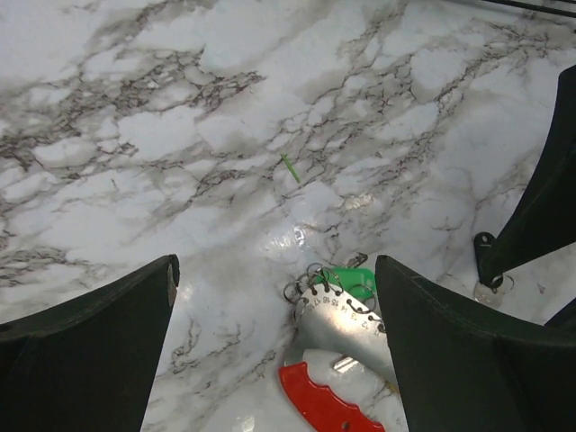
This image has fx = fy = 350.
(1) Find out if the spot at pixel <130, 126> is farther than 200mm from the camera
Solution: Yes.
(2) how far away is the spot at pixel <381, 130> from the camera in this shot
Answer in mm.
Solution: 311mm.
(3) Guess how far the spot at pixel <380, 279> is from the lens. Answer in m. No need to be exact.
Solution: 0.15m.
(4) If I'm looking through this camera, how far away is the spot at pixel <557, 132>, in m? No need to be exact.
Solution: 0.18m.
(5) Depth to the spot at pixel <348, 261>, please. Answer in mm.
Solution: 275mm.
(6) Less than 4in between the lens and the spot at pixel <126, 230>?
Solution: No.
